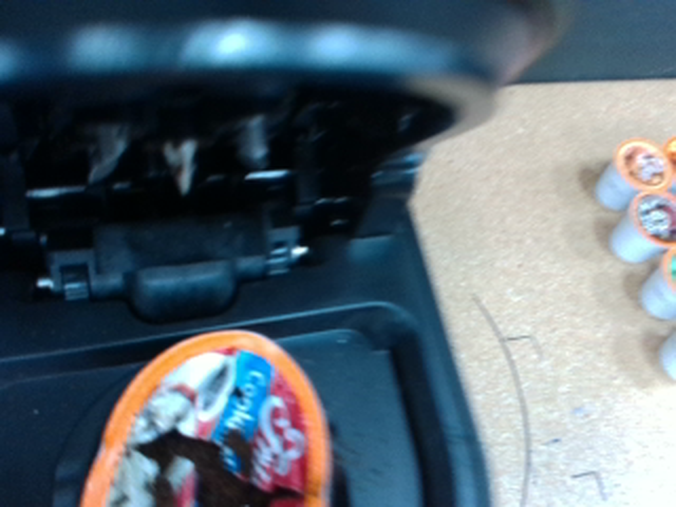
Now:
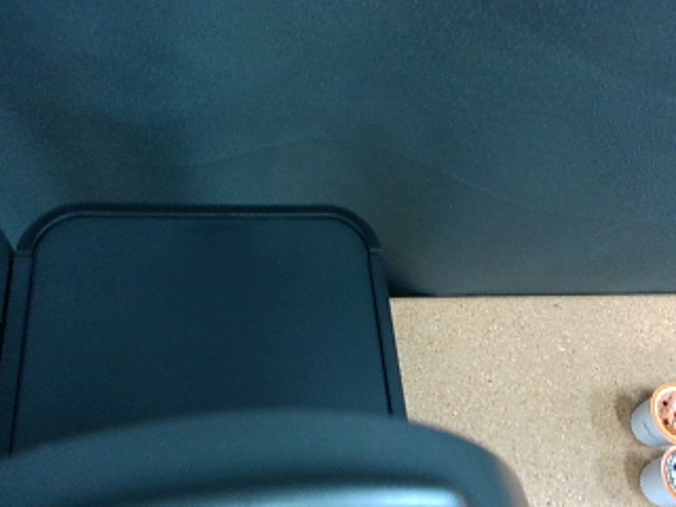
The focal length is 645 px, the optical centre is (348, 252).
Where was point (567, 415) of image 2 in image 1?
[531, 188]
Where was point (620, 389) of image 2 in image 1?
[582, 163]
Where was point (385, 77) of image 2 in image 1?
out of view
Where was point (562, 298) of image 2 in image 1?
[518, 86]
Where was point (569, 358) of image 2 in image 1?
[529, 138]
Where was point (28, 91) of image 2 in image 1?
out of view
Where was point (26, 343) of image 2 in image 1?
out of view
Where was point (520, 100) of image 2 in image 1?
out of view
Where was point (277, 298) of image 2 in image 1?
out of view
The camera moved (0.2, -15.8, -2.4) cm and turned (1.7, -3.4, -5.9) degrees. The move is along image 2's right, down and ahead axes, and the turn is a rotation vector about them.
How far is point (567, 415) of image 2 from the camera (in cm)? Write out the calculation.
In image 1: (531, 188)
Lens distortion: small
Corrected for the turn = (531, 188) rotated by (-1.7, 3.4, 5.9) degrees = (577, 228)
Shift in y = 228 - 415 = -187 px
Pixels from centre = 228 - 252 = -24 px
Depth = (focal length · move down - pixels from centre · move ahead) / shift = (645 · (-15.8) - (-24) · (-2.4)) / (-187) = (-10191 - 57.6) / (-187) = -10248.6 / (-187) = 54.8 cm
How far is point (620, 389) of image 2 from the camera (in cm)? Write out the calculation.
In image 1: (582, 163)
Lens distortion: small
Corrected for the turn = (582, 163) rotated by (-1.7, 3.4, 5.9) degrees = (633, 207)
Shift in y = 207 - 389 = -182 px
Pixels from centre = 207 - 252 = -45 px
Depth = (focal length · move down - pixels from centre · move ahead) / shift = (645 · (-15.8) - (-45) · (-2.4)) / (-182) = (-10191 - 108) / (-182) = -10299 / (-182) = 56.6 cm
